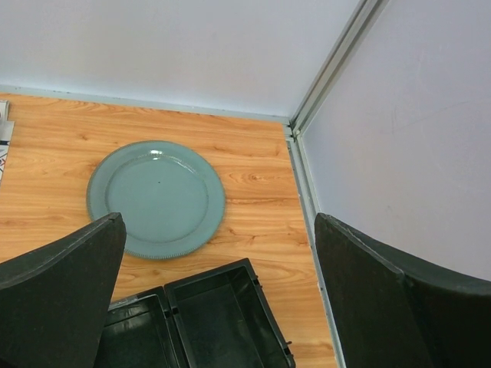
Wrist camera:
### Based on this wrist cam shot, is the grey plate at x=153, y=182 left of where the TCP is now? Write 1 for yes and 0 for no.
1

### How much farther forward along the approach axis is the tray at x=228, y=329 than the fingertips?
approx. 0.055 m

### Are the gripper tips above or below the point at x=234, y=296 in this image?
above

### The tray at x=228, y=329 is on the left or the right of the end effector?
right

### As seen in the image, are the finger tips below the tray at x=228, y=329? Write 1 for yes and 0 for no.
0

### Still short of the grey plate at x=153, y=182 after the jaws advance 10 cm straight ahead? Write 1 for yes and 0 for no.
1

